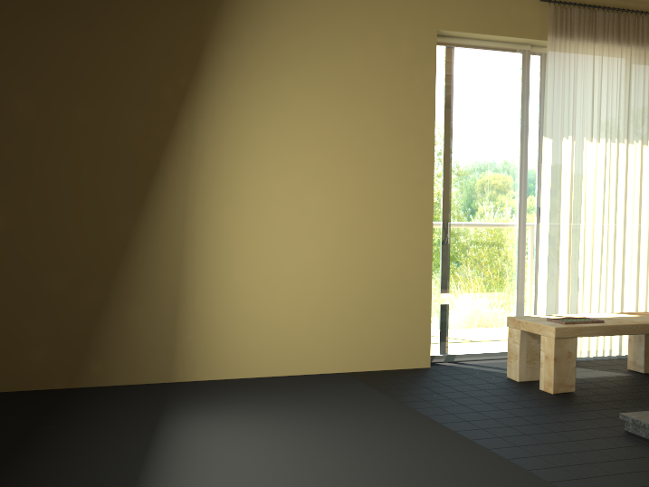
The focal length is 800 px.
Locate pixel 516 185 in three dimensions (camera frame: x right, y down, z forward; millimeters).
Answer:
(1414, -430, 5912)

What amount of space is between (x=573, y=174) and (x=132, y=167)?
3.12 meters

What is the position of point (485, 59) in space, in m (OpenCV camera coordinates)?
(1.16, -1.33, 5.78)

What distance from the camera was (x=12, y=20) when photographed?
179 inches

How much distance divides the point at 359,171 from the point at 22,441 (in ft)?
8.81

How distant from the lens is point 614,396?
4.74 metres

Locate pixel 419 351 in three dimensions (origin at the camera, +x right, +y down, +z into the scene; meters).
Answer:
(0.65, 0.74, 5.51)

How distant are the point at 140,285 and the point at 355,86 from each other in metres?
1.88

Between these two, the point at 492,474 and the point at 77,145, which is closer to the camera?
the point at 492,474

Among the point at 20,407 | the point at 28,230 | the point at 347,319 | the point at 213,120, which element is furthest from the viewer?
the point at 347,319

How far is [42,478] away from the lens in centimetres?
315

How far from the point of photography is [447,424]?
4051 millimetres

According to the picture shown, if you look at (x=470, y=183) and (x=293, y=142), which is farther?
(x=470, y=183)

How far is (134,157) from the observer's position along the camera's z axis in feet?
15.8

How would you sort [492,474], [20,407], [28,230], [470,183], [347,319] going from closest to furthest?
[492,474], [20,407], [28,230], [347,319], [470,183]

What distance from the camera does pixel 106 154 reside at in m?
4.76

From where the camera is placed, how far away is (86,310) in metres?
4.76

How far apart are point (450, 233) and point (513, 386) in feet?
4.12

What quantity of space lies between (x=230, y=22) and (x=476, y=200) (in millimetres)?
2156

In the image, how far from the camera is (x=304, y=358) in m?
5.23

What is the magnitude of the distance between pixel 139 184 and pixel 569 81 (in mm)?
3137

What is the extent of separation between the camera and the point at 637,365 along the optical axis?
18.0 ft
